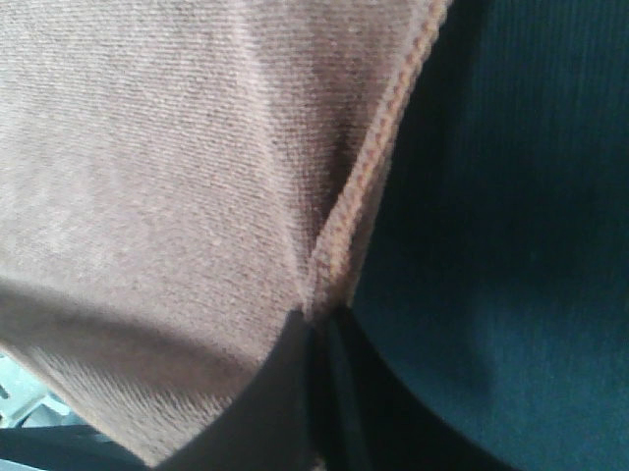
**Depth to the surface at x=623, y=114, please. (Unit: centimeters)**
around 9.5 centimeters

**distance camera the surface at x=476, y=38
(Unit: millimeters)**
around 101 millimeters

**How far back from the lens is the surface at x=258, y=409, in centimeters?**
around 7.5 centimeters

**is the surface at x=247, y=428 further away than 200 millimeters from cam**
no

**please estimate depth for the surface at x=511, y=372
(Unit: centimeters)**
around 13.3 centimeters

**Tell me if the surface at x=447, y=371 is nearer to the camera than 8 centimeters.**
no

